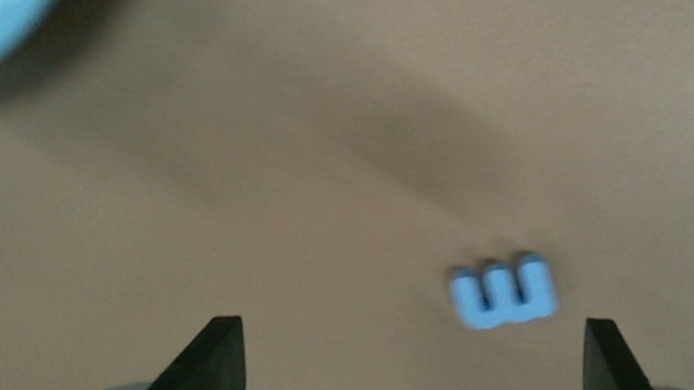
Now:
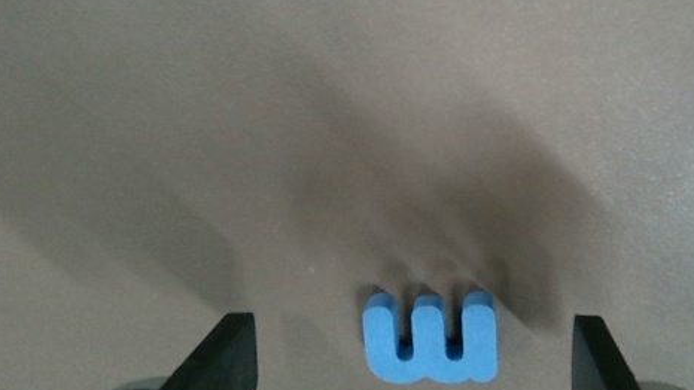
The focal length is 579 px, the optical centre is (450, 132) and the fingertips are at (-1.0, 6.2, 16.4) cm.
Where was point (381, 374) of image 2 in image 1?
[470, 324]
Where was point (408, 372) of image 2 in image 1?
[489, 320]
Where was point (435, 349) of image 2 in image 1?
[506, 300]
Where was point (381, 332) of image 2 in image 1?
[465, 295]
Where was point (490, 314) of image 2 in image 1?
[543, 267]
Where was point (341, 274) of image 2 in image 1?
[430, 258]
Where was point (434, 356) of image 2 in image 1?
[506, 305]
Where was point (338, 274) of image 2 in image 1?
[428, 258]
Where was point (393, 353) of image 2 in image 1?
[476, 308]
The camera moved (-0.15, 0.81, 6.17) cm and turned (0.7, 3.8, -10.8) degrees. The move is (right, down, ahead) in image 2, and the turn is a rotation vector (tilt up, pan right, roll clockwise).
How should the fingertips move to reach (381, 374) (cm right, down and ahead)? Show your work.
Same point in image 1: (470, 324)
Lens distortion: small
Corrected for the turn = (470, 324) rotated by (-0.7, -3.8, 10.8) degrees = (395, 329)
Disparity in y = 329 − 374 = -45 px
Pixels from centre = 329 − 132 = 197 px
Depth = (focal length × move down − pixels from centre × move ahead) / disparity = (579 × 0.81 − 197 × 6.17) / (-45) = (468.99 − 1215.49) / (-45) = -746.5 / (-45) = 16.6 cm
Right of the camera = (x − centre x) × depth / focal length = (381 − 450) × 16.6 / 579 = -2.0 cm
Down from the camera = (y − centre y) × depth / focal length = (374 − 132) × 16.6 / 579 = 6.9 cm
From the fingertips = (right, down, depth) − fingertips = (-2.0, 6.9, 16.6) − (-1.0, 6.2, 16.4) = (-1.0, 0.7, 0.2) cm
Would the fingertips close on that exact spot? yes
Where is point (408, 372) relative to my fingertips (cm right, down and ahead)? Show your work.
Same point in image 1: (489, 320)
Lens distortion: small
Corrected for the turn = (489, 320) rotated by (-0.7, -3.8, 10.8) degrees = (414, 328)
Disparity in y = 328 − 372 = -44 px
Pixels from centre = 328 − 132 = 196 px
Depth = (focal length × move down − pixels from centre × move ahead) / disparity = (579 × 0.81 − 196 × 6.17) / (-44) = (468.99 − 1209.32) / (-44) = -740.33 / (-44) = 16.8 cm
Right of the camera = (x − centre x) × depth / focal length = (408 − 450) × 16.8 / 579 = -1.2 cm
Down from the camera = (y − centre y) × depth / focal length = (372 − 132) × 16.8 / 579 = 7.0 cm
From the fingertips = (right, down, depth) − fingertips = (-1.2, 7.0, 16.8) − (-1.0, 6.2, 16.4) = (-0.2, 0.8, 0.4) cm
Would the fingertips close on that exact spot? yes
